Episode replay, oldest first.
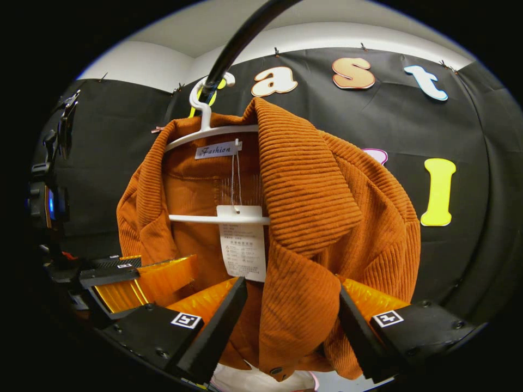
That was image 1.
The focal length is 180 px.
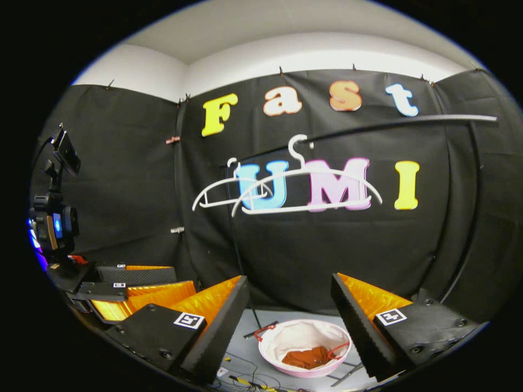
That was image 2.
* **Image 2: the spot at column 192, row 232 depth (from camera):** 46 in
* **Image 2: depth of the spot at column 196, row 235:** 46 in
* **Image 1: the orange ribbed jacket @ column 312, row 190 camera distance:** 4 in
